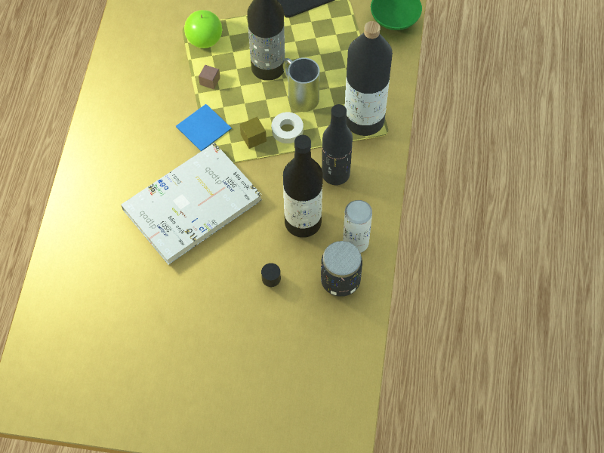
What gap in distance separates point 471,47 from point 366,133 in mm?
1144

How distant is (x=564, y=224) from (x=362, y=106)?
1.047 metres

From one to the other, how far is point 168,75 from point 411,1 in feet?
1.899

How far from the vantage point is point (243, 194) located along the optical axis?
2.210m

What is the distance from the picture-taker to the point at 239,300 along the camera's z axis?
2124 mm

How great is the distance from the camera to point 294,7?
2.458 metres

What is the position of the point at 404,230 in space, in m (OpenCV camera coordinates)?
(0.287, 0.012, 3.012)

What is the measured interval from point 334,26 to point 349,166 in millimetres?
405

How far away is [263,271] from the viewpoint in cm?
211.9

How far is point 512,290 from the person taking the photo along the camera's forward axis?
2.924 meters

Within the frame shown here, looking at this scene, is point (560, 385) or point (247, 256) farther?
point (560, 385)

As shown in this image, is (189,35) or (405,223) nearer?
(189,35)

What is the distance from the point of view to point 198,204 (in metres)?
2.199

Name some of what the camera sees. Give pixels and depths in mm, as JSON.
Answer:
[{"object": "cap", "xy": [271, 275], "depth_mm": 2115}, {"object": "block", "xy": [253, 132], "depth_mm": 2258}]

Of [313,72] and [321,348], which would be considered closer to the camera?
[321,348]

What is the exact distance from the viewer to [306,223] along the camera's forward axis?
213.9cm

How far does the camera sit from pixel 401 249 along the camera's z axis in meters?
2.984

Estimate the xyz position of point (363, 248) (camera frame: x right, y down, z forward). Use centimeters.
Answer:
(12.3, 4.3, 215.4)
